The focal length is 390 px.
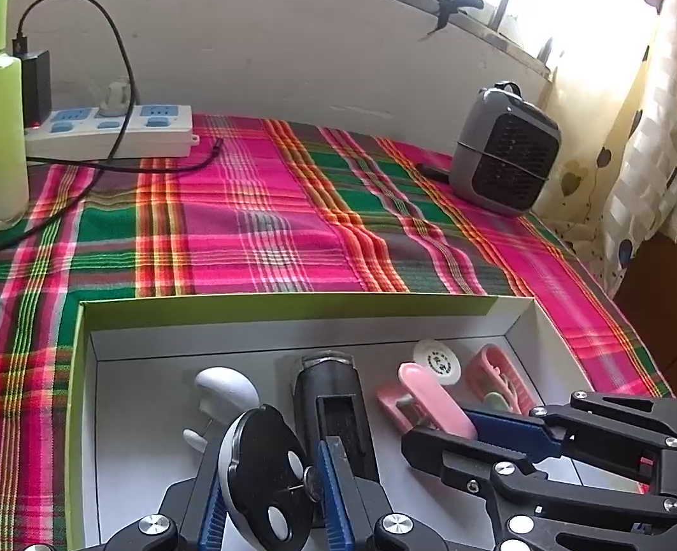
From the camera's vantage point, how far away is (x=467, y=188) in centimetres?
40.3

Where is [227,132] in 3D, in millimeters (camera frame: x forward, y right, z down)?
(369, -105, -149)

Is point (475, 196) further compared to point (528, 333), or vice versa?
point (475, 196)

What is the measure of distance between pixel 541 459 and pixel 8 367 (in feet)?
0.749

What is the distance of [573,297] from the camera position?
0.347 m

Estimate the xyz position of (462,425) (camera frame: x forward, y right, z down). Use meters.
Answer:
(0.148, 0.053, 0.059)

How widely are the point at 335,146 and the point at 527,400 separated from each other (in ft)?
1.059

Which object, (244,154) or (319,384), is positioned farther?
(244,154)

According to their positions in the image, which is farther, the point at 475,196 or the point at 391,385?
the point at 475,196

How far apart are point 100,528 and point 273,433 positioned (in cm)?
6.9

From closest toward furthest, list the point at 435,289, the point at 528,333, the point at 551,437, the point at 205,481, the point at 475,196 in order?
1. the point at 205,481
2. the point at 551,437
3. the point at 528,333
4. the point at 435,289
5. the point at 475,196

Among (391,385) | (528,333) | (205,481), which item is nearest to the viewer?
(205,481)

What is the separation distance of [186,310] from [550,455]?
155 millimetres

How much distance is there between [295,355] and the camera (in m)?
0.175

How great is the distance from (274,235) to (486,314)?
136 mm

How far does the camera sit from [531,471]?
0.366ft

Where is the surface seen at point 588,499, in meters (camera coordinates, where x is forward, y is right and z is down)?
(0.086, 0.079, 0.060)

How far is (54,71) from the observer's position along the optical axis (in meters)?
0.341

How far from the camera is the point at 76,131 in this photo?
253 mm

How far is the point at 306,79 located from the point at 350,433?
0.490 m

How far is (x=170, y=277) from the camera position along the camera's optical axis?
19.0 centimetres

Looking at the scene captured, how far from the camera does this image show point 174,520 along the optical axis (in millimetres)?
67

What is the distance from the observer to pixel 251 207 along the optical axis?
0.266 meters
